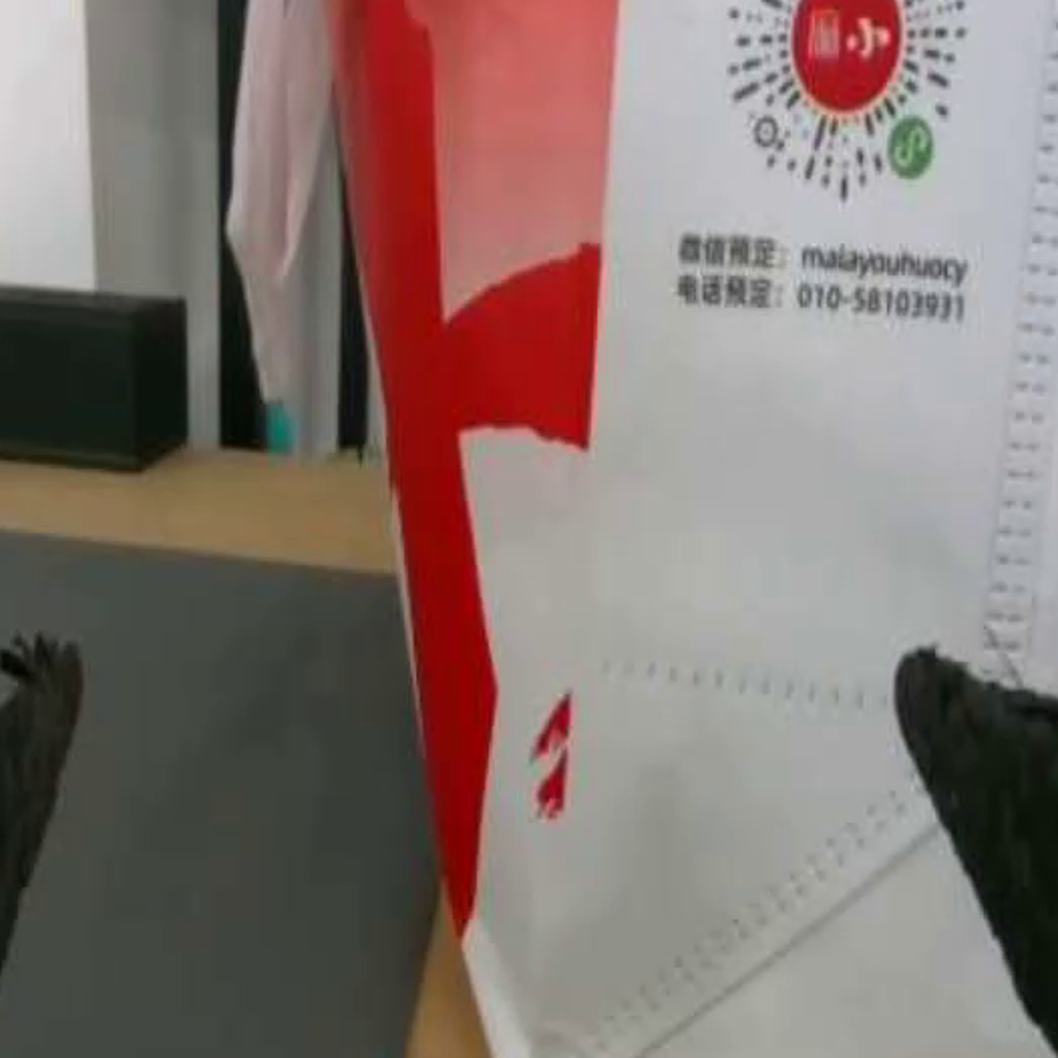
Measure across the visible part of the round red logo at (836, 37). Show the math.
Real span ≈ 2.1 cm
Edge pixels: (793, 37), (902, 37)
Apparent span = 902 - 793 = 109 px
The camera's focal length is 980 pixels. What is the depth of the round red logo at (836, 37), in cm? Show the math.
Depth = focal length * real span / apparent span = 980 * 2.1 / 109 = 18.9 cm
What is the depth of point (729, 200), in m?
0.20
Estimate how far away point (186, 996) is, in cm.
29.2
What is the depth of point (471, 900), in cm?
26.6
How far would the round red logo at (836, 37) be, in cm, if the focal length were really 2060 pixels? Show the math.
Depth = focal length * real span / apparent span = 2060 * 2.1 / 109 = 39.7 cm
